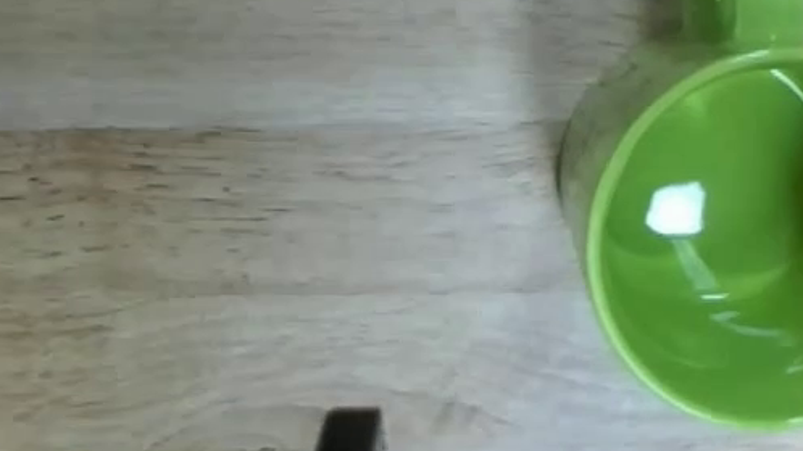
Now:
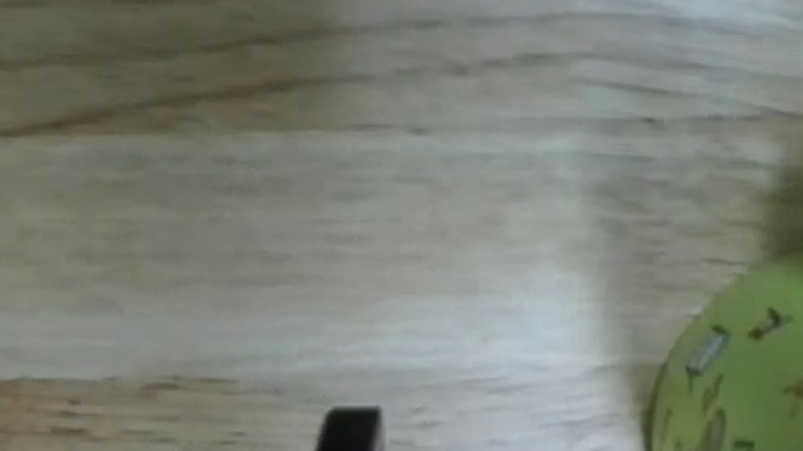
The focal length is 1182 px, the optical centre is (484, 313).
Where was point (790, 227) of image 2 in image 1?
[657, 19]
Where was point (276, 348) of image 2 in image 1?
[292, 105]
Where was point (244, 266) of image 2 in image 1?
[269, 44]
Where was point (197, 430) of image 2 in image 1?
[235, 166]
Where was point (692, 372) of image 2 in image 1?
[584, 114]
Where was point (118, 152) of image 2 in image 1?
out of view
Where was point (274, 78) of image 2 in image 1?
out of view
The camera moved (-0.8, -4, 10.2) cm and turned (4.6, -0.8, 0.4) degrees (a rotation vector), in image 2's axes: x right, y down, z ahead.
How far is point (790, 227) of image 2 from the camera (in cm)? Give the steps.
Match in image 1: (657, 19)
Lens distortion: small
Corrected for the turn = (657, 19) rotated by (-4.6, 0.8, -0.4) degrees = (669, 116)
Disparity in x = 669 - 790 = -121 px
Pixels from centre = 669 - 484 = 185 px
Depth = (focal length * move right - pixels from centre * move ahead) / disparity = (1182 * (-0.8) - 185 * 10.2) / (-121) = (-945.6 - 1887) / (-121) = -2832.6 / (-121) = 23.4 cm
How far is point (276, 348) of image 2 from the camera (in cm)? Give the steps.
Match in image 1: (292, 105)
Lens distortion: small
Corrected for the turn = (292, 105) rotated by (-4.6, 0.8, -0.4) degrees = (310, 203)
Disparity in y = 203 - 348 = -145 px
Pixels from centre = 203 - 313 = -110 px
Depth = (focal length * move down - pixels from centre * move ahead) / disparity = (1182 * (-4) - (-110) * 10.2) / (-145) = (-4728 - (-1122)) / (-145) = -3606 / (-145) = 24.9 cm
